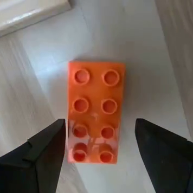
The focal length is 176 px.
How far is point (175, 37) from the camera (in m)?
0.11
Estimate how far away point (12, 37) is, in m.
0.11
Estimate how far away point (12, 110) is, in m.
0.12
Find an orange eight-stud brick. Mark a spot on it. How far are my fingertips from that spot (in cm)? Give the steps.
Where the fingertips would meet: at (100, 127), depth ~ 11.0 cm
Orange eight-stud brick: at (95, 106), depth ~ 10.6 cm
Ahead = object depth - fingertip depth = 10.6 - 11.0 = -0.4 cm
Right of the fingertips ~ -0.3 cm
Down from the fingertips ~ -1.3 cm
Distance = sqrt(ahead**2 + right**2 + down**2) = sqrt((-0.4)**2 + (-0.3)**2 + (-1.3)**2) = 1.4 cm
